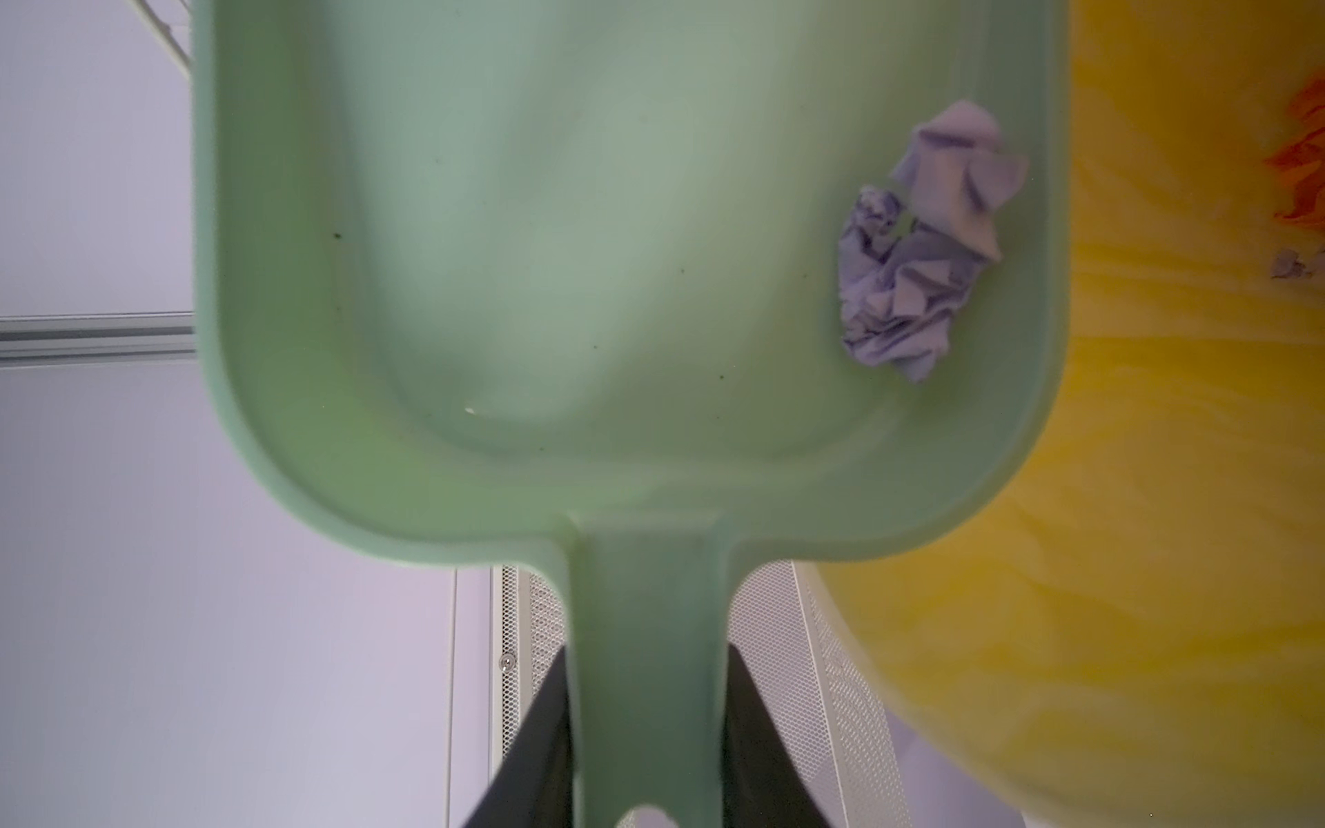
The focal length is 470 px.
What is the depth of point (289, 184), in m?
0.082
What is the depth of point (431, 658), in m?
0.389
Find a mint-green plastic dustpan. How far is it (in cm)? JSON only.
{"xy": [526, 202], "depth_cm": 9.4}
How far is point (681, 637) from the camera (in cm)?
7.2
